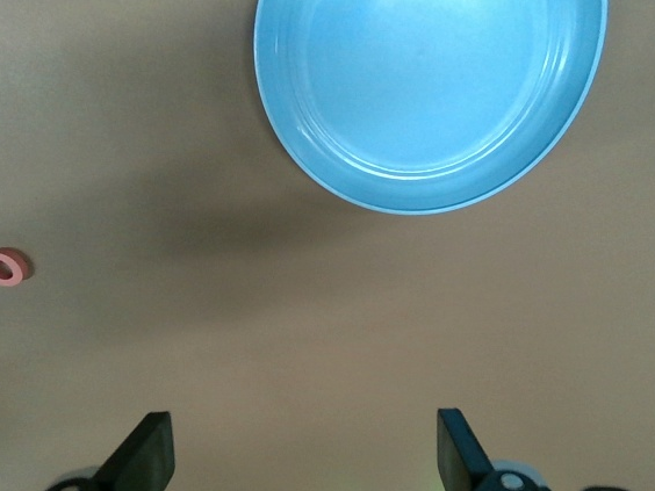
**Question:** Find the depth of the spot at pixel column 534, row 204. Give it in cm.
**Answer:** 33cm.

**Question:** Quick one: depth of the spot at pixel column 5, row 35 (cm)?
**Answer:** 28cm.

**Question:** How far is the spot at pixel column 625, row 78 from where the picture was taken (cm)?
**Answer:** 28cm.

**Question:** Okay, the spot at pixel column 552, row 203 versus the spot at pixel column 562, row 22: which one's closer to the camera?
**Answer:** The spot at pixel column 562, row 22.

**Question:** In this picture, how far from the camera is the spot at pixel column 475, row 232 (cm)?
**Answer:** 34cm.

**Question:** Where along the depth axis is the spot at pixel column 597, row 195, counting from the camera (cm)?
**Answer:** 32cm.

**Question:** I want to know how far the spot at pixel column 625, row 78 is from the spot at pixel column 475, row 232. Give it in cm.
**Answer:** 14cm.

